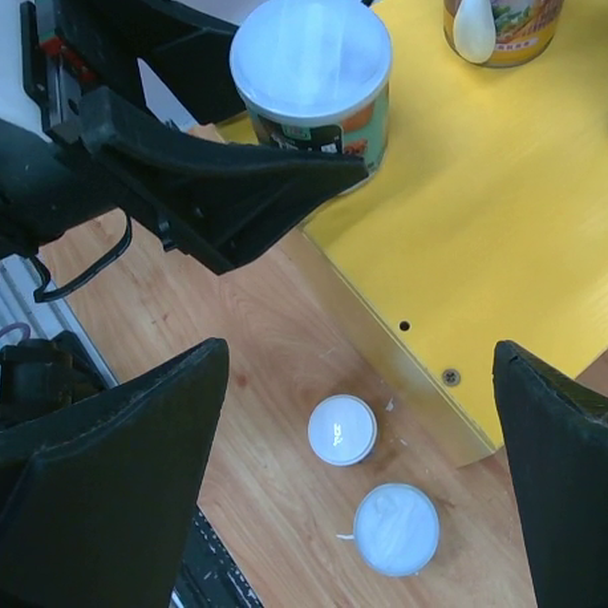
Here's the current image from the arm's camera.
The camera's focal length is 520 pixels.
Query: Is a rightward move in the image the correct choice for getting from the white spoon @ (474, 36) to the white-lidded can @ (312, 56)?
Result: no
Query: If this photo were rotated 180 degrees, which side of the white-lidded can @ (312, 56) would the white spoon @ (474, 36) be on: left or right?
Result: left
